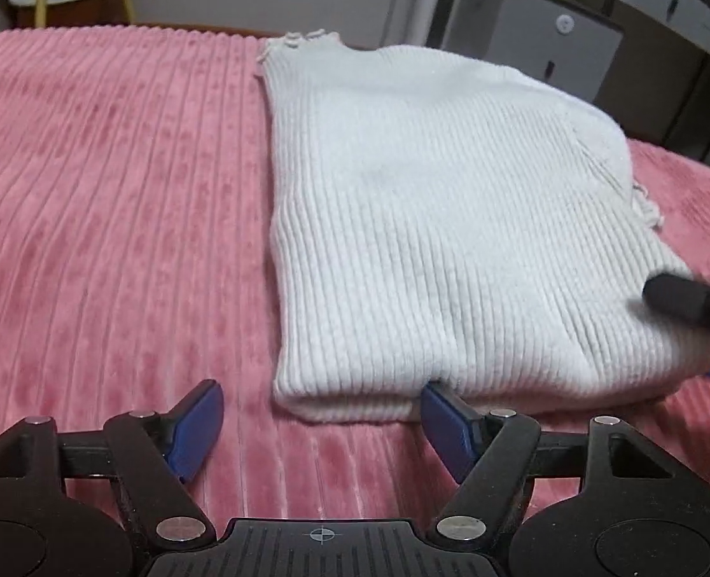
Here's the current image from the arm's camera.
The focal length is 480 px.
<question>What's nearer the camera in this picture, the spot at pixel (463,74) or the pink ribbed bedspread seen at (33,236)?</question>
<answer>pink ribbed bedspread seen at (33,236)</answer>
